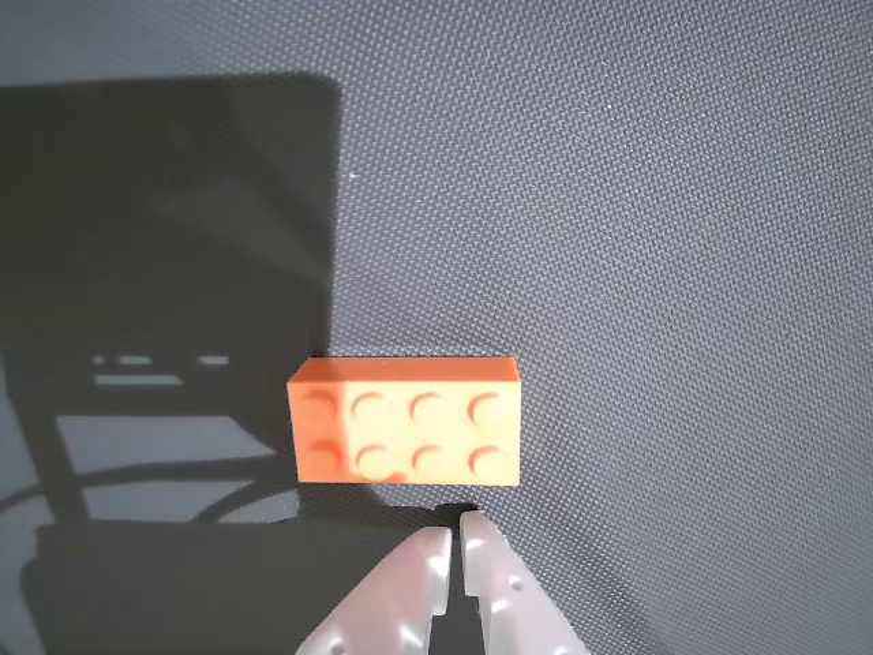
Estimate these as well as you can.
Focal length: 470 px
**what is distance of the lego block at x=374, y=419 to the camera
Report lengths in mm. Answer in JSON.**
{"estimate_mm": 74}

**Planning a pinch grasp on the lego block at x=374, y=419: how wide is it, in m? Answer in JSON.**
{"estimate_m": 0.020}

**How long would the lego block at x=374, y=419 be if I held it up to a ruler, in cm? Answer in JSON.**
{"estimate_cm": 3.5}

